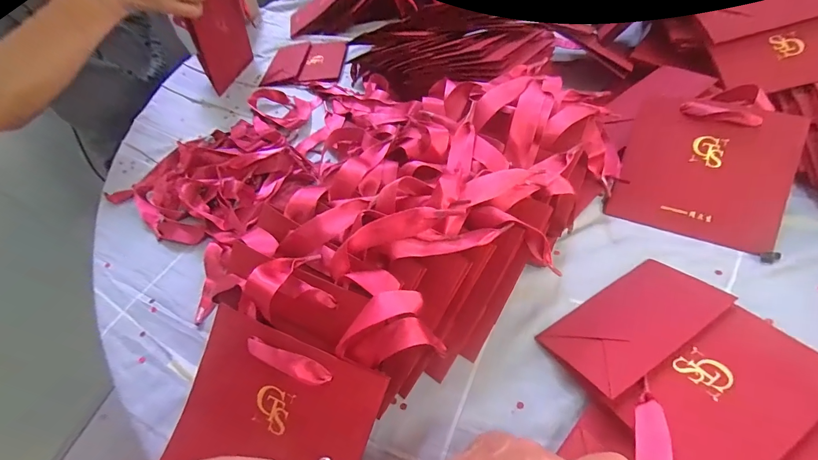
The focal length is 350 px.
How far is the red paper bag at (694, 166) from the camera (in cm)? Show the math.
Edges: (626, 145), (791, 191)
Actual span ≈ 16.8 cm
Apparent span = sqrt((791 - 626)^2 + (191 - 145)^2) = 171 px
Distance from the camera = focal length * actual span / apparent span = 350 * 16.8 / 171 = 34.4 cm
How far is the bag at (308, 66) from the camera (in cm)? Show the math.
Edges: (259, 85), (347, 46)
Actual span ≈ 17.4 cm
Apparent span = sqrt((347 - 259)^2 + (85 - 46)^2) = 96 px
Distance from the camera = focal length * actual span / apparent span = 350 * 17.4 / 96 = 63.4 cm
